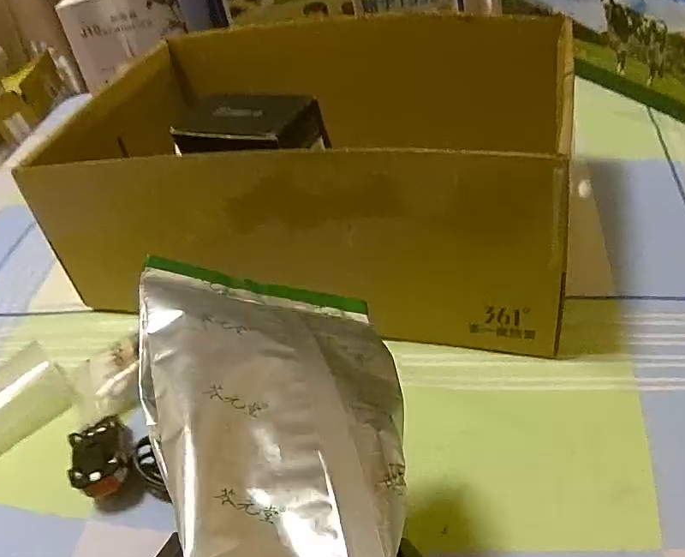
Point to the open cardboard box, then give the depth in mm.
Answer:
[318, 225], 333 mm

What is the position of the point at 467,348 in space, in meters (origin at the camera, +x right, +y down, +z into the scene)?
(0.072, 0.039, 0.364)

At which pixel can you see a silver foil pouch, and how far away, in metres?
(283,457), 0.129 metres

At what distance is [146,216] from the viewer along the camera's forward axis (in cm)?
36.6

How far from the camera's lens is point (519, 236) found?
0.30m

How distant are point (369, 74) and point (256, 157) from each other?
21.6 centimetres

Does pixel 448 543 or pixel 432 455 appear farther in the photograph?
pixel 432 455

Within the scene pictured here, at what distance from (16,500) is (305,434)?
0.28m

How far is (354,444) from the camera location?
13.3cm

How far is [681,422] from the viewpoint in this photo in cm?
29.9

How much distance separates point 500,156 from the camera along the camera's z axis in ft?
0.90

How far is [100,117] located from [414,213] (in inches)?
10.70

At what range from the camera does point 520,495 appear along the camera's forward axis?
0.932ft

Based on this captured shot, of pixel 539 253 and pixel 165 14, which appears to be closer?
pixel 539 253

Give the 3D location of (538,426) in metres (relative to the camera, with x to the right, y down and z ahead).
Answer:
(0.102, 0.073, 0.313)

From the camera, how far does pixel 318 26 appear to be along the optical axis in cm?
47.6

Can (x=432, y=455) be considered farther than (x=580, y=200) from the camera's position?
No

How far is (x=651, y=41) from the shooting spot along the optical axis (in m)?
0.52

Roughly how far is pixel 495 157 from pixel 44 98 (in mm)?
1164
